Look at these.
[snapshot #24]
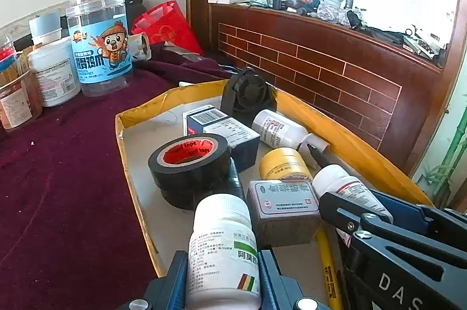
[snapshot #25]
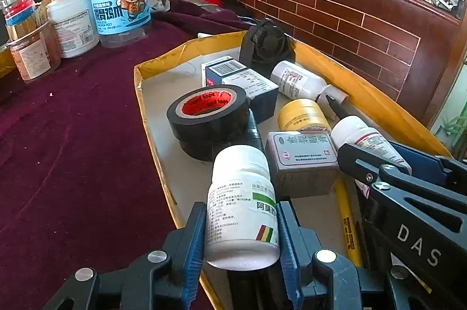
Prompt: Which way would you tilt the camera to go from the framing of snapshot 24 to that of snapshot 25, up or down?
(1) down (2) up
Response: 1

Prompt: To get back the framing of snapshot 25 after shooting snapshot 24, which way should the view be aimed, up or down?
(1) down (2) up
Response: 1

